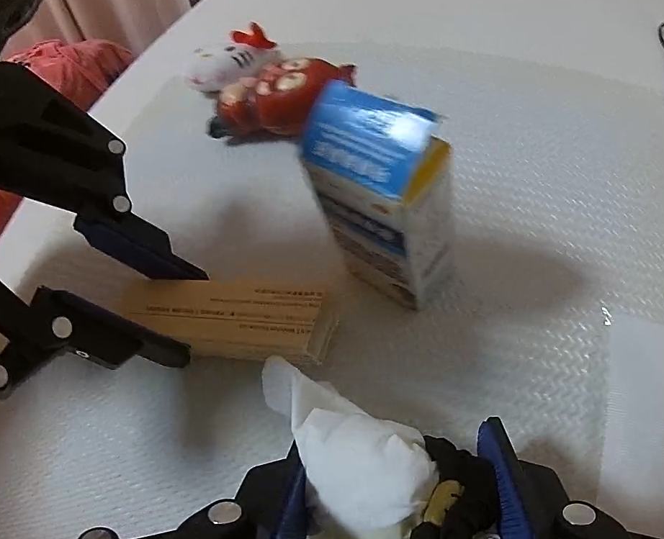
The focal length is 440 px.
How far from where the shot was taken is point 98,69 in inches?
42.62

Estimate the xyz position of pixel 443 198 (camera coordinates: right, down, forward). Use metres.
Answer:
(0.031, -0.020, 0.122)

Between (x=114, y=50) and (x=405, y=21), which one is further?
(x=114, y=50)

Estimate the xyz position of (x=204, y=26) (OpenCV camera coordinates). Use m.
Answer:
(-0.126, -0.230, 0.363)

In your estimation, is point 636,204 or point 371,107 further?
point 636,204

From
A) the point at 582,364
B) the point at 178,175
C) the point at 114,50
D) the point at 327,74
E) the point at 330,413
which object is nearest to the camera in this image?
the point at 330,413

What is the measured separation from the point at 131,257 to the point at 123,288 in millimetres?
47

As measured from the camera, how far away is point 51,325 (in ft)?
0.399

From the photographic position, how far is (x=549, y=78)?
9.14 inches

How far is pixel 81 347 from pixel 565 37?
1.127 ft

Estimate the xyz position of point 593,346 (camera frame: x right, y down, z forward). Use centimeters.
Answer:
(9.5, 2.7, 14.0)

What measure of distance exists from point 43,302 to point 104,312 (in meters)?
0.022

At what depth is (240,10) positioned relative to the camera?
1.204 ft

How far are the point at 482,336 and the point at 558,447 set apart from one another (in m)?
0.049

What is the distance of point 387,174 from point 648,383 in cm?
11.9

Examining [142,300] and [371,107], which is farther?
[142,300]

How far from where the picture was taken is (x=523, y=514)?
68 mm

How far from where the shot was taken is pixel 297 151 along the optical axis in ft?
0.737

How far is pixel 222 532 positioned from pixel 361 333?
0.102 meters

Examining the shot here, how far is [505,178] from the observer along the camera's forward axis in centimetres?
19.2

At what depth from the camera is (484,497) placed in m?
0.083

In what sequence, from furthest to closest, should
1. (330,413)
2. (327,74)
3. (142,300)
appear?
1. (327,74)
2. (142,300)
3. (330,413)

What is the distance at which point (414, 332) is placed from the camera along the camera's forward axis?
0.519 ft
